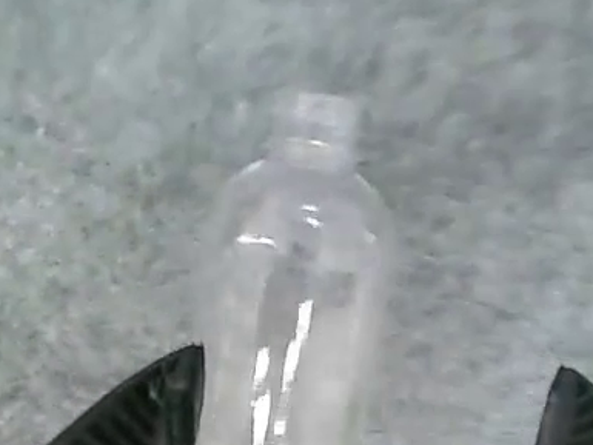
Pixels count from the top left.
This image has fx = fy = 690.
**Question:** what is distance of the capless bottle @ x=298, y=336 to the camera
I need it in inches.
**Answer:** 6.9 inches

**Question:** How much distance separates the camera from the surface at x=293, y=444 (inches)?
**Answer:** 7.3 inches

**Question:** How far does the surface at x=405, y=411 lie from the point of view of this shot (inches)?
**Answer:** 7.3 inches

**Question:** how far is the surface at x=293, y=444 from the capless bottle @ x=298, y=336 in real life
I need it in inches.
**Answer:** 1.3 inches

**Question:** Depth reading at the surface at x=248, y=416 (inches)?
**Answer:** 7.1 inches

